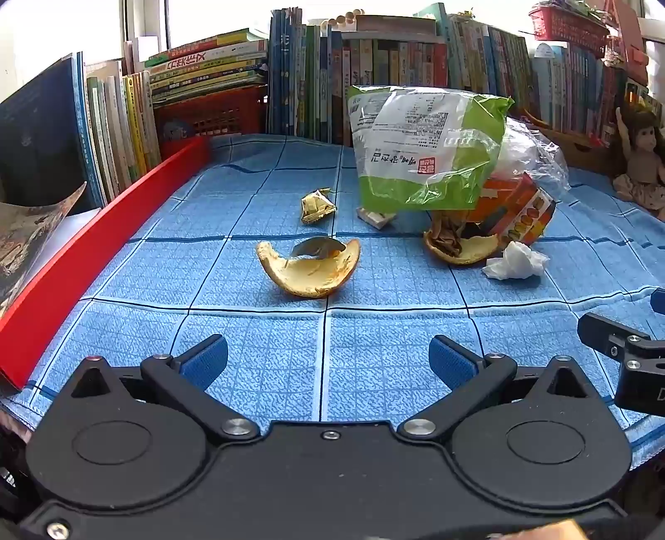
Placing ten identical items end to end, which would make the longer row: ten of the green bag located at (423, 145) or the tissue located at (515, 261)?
the green bag
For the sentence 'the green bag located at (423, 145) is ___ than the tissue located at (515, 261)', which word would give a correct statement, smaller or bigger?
bigger
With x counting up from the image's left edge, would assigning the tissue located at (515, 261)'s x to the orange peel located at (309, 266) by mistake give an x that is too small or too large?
too large
